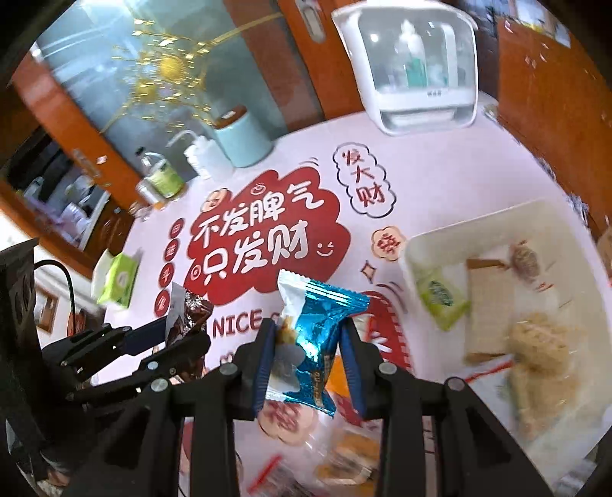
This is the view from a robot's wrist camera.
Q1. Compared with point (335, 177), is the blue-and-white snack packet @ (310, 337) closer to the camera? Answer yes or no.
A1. yes

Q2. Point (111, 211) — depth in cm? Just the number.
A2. 116.0

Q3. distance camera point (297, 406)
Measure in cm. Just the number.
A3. 24.7

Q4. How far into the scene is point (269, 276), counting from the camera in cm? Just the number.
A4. 35.1

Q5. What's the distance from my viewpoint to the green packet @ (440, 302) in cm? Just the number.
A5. 23.5

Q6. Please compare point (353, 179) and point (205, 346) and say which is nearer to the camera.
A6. point (205, 346)

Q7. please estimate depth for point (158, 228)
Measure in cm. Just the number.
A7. 55.3

